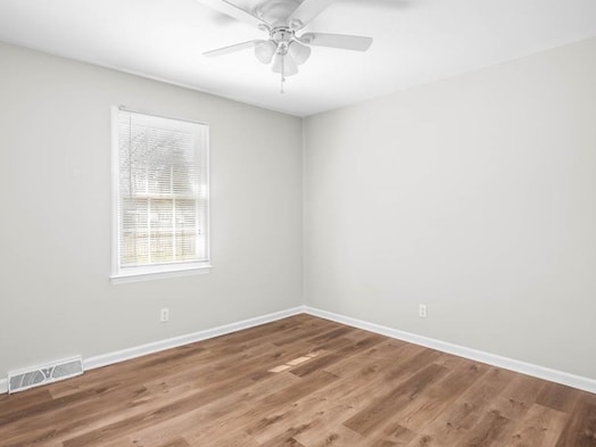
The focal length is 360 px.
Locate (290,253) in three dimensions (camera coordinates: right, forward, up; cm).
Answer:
(-10, 462, -38)

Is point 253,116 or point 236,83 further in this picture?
point 253,116

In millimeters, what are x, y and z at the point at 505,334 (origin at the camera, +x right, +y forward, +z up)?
(1729, 3117, -929)

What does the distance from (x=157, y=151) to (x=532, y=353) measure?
12.0 feet

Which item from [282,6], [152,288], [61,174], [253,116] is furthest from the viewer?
[253,116]

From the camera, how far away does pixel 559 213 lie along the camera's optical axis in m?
2.82

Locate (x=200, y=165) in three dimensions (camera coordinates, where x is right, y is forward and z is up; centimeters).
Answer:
(-102, 371, 61)

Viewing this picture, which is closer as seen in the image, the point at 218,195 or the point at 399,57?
the point at 399,57

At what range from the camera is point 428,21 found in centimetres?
239

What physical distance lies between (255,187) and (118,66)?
183 cm

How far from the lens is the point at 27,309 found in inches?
104

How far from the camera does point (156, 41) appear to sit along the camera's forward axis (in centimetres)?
260

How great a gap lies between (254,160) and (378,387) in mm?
2663

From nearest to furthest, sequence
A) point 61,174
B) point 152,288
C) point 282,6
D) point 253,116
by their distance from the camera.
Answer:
point 282,6 → point 61,174 → point 152,288 → point 253,116

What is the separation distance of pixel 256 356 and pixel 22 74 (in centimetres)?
296

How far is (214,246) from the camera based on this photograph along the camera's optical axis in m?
3.83

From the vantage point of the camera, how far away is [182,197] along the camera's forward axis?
3579mm

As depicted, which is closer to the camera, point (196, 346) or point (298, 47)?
point (298, 47)

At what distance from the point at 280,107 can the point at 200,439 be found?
11.3 ft

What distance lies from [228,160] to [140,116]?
1006mm

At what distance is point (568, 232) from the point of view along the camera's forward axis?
279 centimetres

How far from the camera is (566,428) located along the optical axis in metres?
2.26

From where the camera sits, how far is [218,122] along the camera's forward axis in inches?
151
